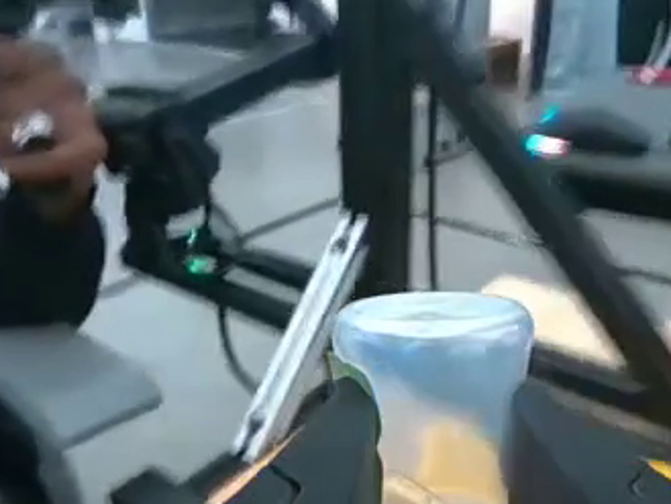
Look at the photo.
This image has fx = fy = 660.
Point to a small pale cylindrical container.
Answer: column 431, row 364
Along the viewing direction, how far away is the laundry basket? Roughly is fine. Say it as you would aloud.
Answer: Not in view
